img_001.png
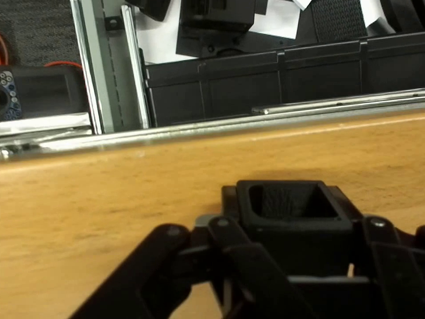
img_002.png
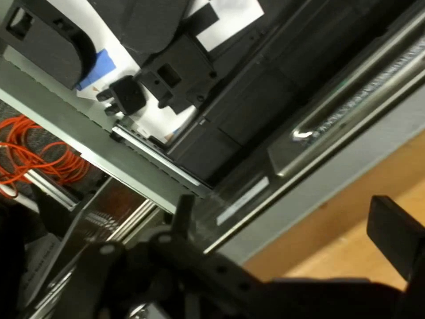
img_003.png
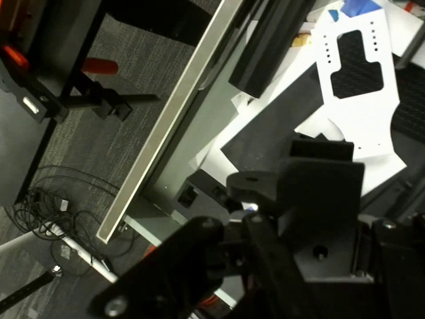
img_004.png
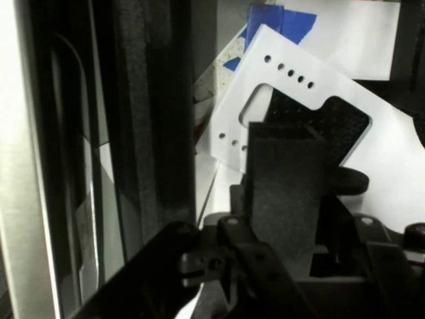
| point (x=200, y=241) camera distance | 12.0cm |
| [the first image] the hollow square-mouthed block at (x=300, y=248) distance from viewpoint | 12.7cm |
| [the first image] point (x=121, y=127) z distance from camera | 38.0cm |
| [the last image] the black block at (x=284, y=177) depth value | 13.7cm |
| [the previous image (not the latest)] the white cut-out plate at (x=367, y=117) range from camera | 33.1cm |
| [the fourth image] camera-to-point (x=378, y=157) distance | 17.7cm |
